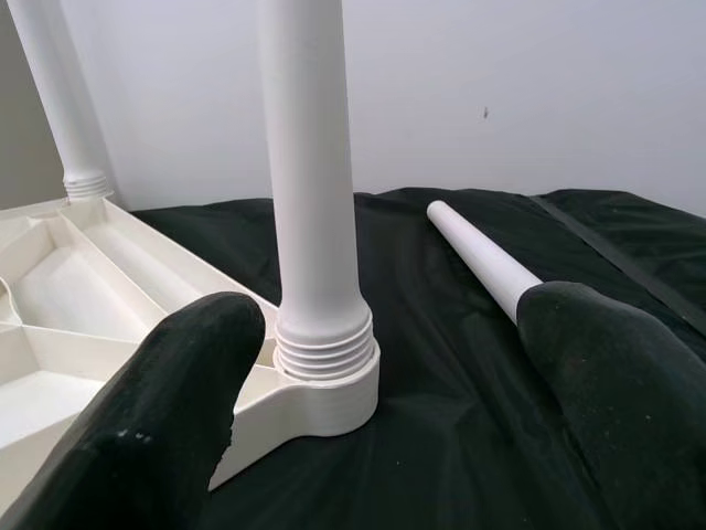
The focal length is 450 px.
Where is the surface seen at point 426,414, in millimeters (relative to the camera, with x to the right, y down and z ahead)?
(38, 79, 228)

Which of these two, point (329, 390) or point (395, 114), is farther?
point (395, 114)

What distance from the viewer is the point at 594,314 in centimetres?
7.8

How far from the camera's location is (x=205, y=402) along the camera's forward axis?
0.234 feet

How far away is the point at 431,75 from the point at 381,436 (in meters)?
0.372

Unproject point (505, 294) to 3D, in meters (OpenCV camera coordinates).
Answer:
(0.094, 0.021, 0.273)

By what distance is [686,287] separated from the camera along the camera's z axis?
321mm

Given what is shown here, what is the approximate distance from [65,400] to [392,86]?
0.395 m

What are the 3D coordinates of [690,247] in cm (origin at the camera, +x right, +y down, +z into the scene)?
(28.6, -1.0, 37.4)

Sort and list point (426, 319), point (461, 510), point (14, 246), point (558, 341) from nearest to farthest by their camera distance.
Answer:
point (558, 341) → point (461, 510) → point (426, 319) → point (14, 246)

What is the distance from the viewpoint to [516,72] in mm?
445

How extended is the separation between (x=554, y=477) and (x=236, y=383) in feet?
0.532

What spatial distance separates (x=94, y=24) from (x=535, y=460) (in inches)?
22.17

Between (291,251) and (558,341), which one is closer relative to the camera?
(558,341)

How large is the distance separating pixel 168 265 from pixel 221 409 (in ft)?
1.170

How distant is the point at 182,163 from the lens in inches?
20.44

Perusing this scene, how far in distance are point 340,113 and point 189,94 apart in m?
0.376

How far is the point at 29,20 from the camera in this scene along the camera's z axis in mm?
476

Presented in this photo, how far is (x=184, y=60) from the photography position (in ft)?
1.558

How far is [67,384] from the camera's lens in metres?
0.264

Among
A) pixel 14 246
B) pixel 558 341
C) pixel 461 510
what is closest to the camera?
pixel 558 341

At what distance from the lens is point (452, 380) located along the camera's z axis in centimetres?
24.7

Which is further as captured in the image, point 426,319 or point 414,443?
point 426,319
